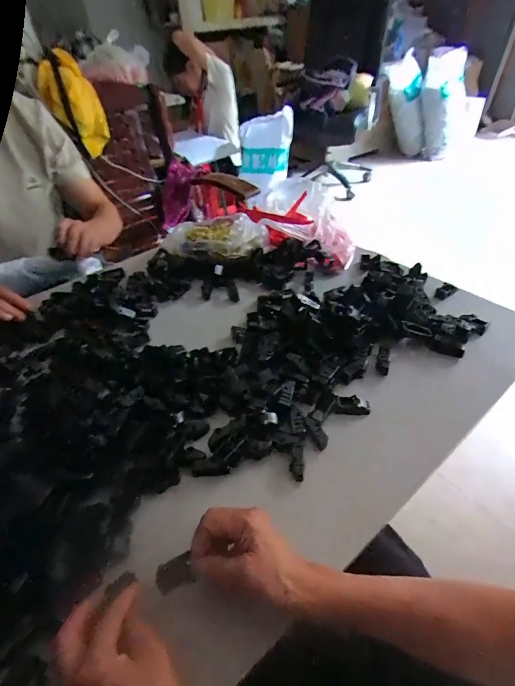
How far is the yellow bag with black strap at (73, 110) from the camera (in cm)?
131.5
